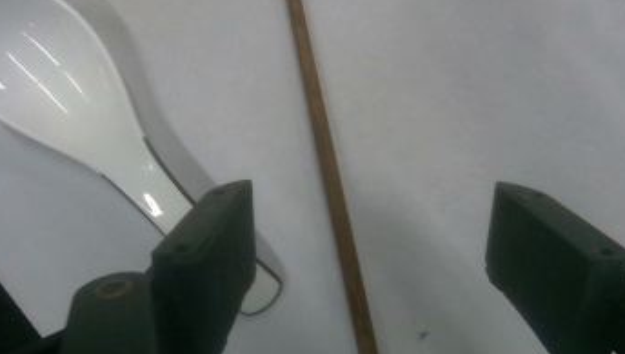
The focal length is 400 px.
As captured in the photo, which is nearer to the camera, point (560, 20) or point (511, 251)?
point (511, 251)

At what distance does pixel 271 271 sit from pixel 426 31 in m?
0.10

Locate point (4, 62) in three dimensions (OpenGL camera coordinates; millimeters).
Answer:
(-97, 36, -130)

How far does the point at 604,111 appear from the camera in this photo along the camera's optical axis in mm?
137

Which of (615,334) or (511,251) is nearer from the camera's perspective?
(615,334)

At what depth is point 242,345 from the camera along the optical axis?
136 millimetres

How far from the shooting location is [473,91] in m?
0.14

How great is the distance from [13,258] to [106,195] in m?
0.04

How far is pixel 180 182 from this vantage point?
0.14 meters

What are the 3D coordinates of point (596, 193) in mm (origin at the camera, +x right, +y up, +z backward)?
(102, -6, -135)

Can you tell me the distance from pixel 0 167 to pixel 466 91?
16.7cm

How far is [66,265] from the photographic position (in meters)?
0.14

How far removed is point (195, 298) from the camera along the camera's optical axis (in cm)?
6.8

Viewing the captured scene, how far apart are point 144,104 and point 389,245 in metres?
0.10

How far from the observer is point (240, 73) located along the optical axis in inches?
5.63

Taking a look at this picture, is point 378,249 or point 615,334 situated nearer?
point 615,334

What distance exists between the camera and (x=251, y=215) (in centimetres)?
9.9
